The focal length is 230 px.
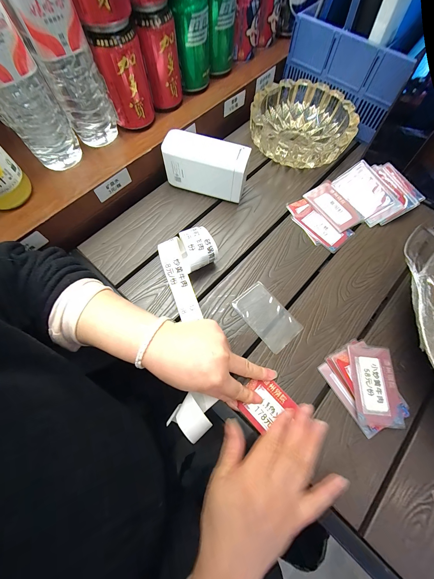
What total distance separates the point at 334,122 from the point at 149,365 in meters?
0.534

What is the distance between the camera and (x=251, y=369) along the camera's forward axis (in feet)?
0.878

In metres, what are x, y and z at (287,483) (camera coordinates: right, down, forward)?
(0.065, 0.180, 0.214)

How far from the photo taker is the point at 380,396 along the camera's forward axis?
0.277 metres

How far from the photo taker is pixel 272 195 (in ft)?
1.348

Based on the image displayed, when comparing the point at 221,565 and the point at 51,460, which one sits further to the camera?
the point at 221,565

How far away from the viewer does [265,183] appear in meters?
0.420

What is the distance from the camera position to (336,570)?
0.771m

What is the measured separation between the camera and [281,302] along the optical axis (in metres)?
0.335

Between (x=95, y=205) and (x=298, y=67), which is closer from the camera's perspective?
(x=95, y=205)

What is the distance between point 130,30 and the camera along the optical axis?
0.280 m

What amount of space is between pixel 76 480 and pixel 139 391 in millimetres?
334

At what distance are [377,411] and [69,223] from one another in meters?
0.474

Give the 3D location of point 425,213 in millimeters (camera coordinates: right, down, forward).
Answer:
(362, -132, 399)

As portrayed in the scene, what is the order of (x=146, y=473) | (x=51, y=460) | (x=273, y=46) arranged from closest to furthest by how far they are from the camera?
(x=51, y=460)
(x=146, y=473)
(x=273, y=46)

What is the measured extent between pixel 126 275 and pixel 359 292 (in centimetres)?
34.9

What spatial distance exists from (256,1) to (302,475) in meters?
0.668

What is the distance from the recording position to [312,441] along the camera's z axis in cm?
23.6

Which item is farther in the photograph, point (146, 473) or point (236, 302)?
point (236, 302)

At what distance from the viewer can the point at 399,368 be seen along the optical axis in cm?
30.0

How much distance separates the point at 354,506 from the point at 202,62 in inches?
25.81

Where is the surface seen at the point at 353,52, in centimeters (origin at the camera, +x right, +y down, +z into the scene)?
(22.3, -38.7, 37.5)

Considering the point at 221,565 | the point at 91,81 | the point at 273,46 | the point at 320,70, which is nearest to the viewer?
the point at 221,565
